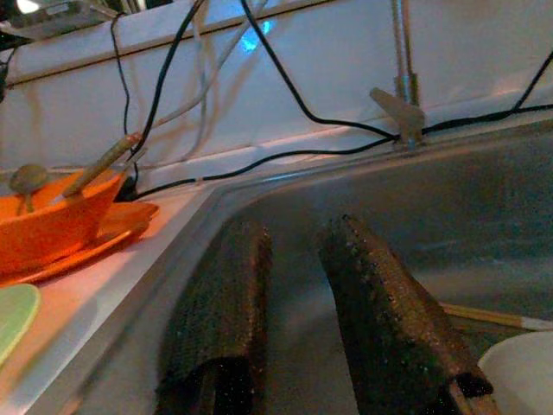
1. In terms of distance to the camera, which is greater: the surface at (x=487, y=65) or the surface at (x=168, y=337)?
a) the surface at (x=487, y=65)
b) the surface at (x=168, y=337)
a)
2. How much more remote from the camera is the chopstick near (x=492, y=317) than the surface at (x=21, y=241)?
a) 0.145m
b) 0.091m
b)
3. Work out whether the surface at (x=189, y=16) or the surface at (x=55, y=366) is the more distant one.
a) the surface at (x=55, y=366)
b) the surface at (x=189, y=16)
b)
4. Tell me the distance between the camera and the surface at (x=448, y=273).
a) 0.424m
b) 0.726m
a)
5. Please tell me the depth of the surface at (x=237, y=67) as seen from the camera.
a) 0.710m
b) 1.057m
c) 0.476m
c)
